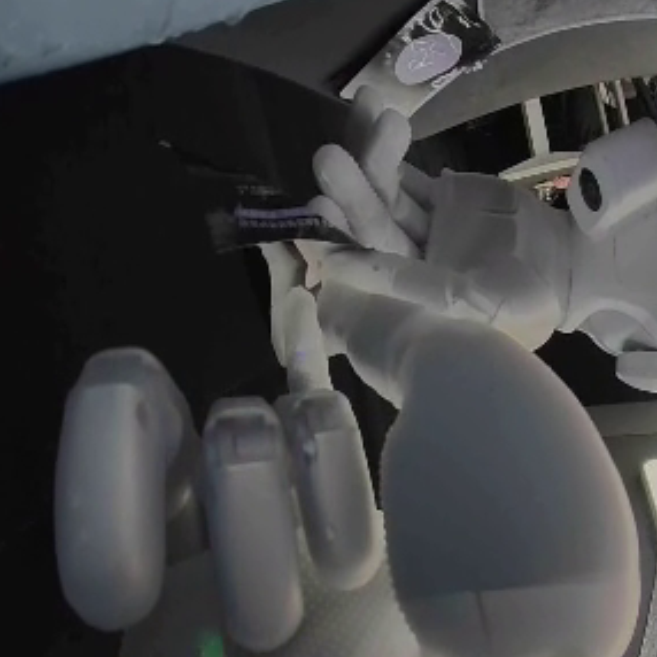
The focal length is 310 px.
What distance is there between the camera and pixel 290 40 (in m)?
0.268

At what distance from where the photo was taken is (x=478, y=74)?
38.2 centimetres

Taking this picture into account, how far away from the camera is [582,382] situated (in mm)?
2151

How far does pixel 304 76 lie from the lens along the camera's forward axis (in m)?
0.332

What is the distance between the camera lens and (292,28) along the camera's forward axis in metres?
0.254

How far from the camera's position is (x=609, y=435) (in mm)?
1690

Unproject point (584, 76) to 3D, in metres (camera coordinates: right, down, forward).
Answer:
(0.411, -0.365, 0.349)

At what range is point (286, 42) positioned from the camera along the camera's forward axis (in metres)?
0.270

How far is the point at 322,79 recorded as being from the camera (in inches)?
13.56

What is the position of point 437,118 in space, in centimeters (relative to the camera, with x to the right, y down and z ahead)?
(19.3, -32.4, 51.5)

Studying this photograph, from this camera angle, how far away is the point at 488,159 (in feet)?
7.710

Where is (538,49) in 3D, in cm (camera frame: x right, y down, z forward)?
(27.6, -32.9, 30.9)
